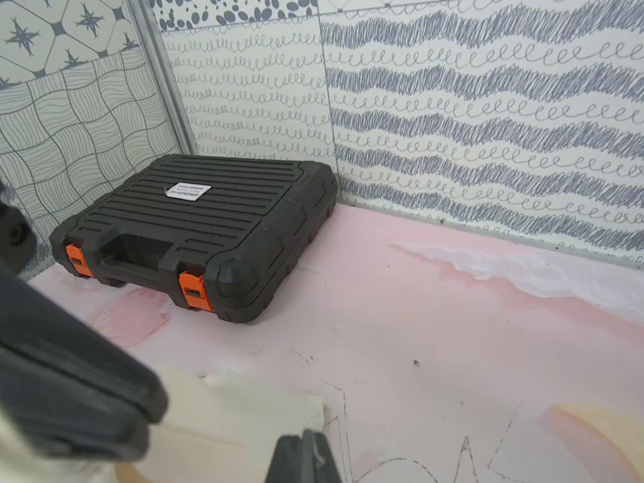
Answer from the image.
What's the depth of the point at column 197, row 85 in this frame?
Answer:
Estimated at 0.755 m.
am i right that the point at column 494, row 66 is further from camera than the point at column 230, row 437
(Y/N)
Answer:
Y
The point at column 500, row 216 — depth?
Answer:
Roughly 0.548 m.
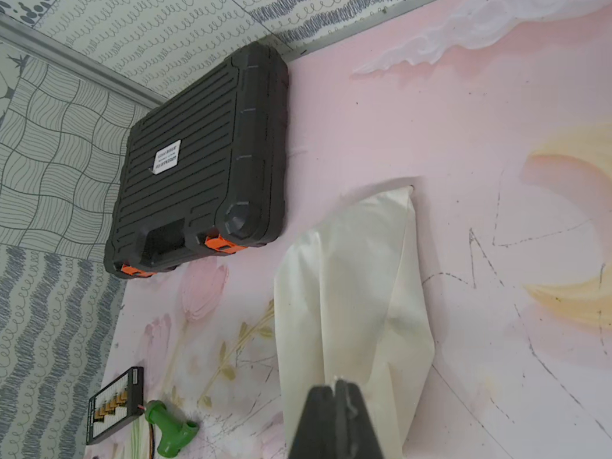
What's the depth of the point at column 218, row 176 in this frame?
Answer:
Estimated at 0.524 m.
am i right that the point at column 24, row 315 is further from camera than the point at column 220, row 392
(Y/N)
Answer:
Y
The point at column 542, row 435 — depth?
Answer:
Roughly 0.296 m.
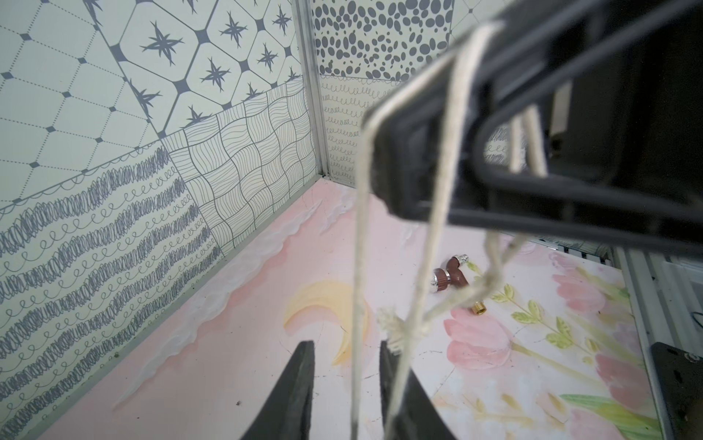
What's the depth of the point at column 140, row 239 in this frame?
Answer:
Estimated at 0.420 m.
am i right that the point at column 254, row 407 is further from camera than the point at column 121, row 303
(Y/N)
Answer:
N
The point at column 434, row 361 — depth?
Answer:
Roughly 0.379 m.
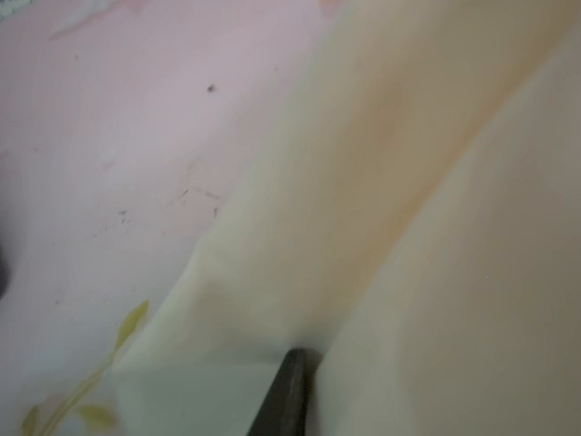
What's the depth of the point at column 77, row 332 in this frame?
Answer:
Estimated at 0.218 m.
am i right that the point at column 185, row 203 is further from camera than the point at column 147, row 6
(Y/N)
Answer:
N
The point at column 183, row 111 — depth?
Answer:
Roughly 0.243 m.
